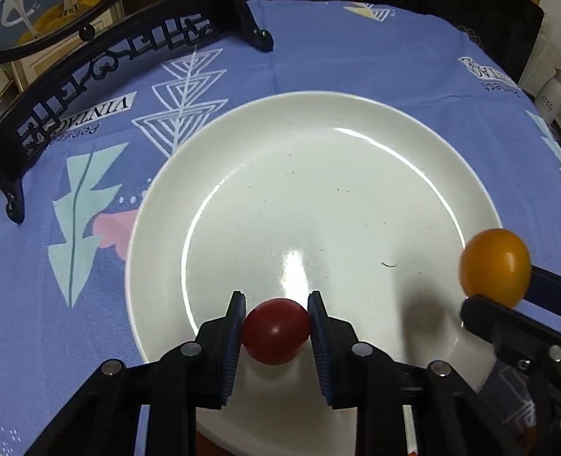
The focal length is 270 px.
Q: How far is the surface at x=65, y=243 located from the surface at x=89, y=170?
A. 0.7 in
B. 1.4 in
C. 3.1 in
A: C
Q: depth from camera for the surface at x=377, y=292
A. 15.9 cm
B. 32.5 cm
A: A
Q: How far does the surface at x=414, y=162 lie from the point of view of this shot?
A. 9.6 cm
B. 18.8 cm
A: B
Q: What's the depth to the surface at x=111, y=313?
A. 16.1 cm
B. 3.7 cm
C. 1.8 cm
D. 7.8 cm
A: A
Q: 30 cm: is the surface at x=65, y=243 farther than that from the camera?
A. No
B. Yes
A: A
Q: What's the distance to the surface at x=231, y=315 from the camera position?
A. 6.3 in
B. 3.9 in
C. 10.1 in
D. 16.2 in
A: B
